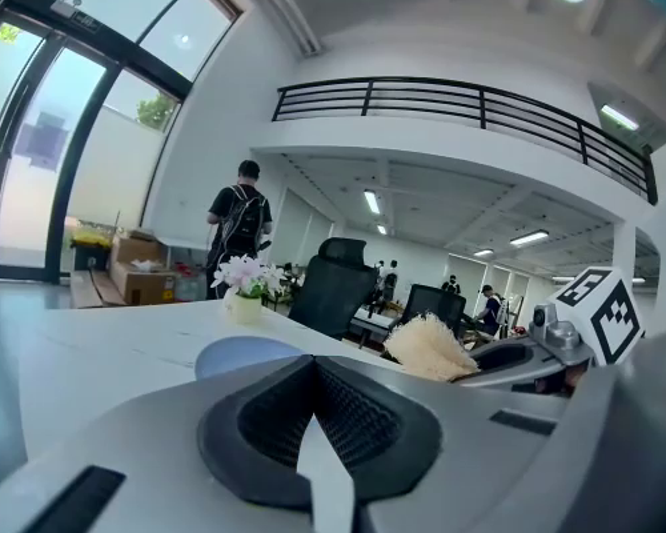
the point at (125, 268) or the point at (462, 143) farther away ... point at (462, 143)
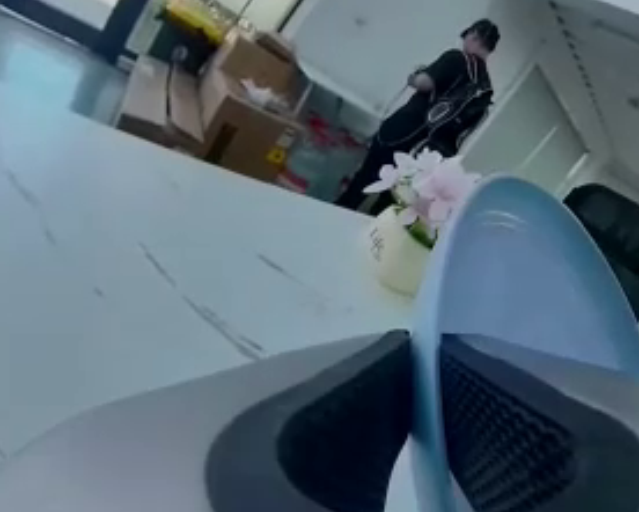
the point at (538, 26) or the point at (126, 293) farther away ... point at (538, 26)
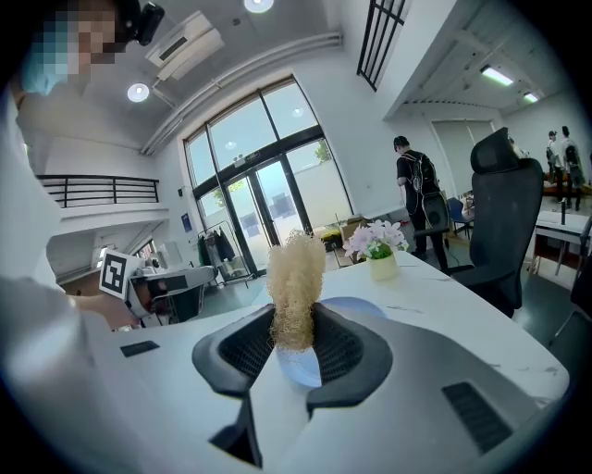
the point at (395, 197) or the point at (301, 190) farther away ... point at (301, 190)
